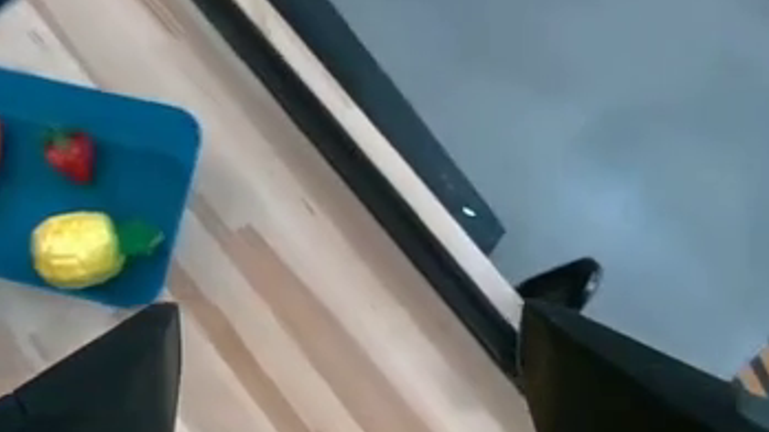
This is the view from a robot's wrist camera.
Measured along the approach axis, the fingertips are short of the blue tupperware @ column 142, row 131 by thirty-seven centimetres.
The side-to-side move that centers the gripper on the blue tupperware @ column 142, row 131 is eleven centimetres left.
